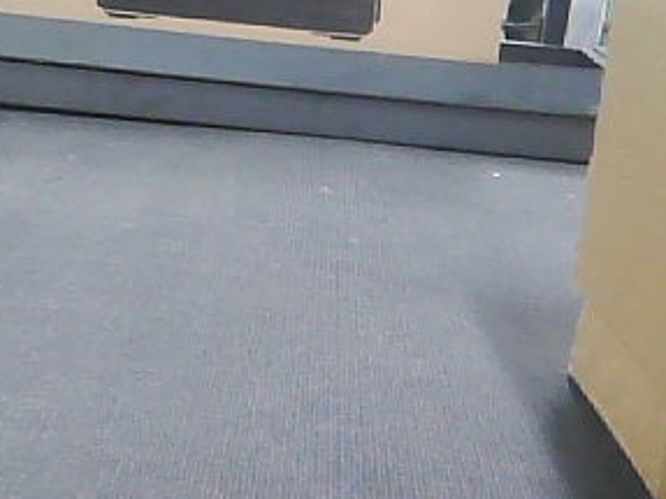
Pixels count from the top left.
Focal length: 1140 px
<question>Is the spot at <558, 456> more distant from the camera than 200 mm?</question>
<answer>Yes.</answer>
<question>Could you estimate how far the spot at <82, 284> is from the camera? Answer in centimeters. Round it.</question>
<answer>62 cm.</answer>
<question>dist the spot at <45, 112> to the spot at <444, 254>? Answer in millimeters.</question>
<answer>419 mm.</answer>
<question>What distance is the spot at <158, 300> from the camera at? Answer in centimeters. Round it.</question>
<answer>61 cm.</answer>
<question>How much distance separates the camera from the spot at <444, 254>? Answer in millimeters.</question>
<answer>739 mm.</answer>
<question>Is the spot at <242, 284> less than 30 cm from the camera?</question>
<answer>No.</answer>
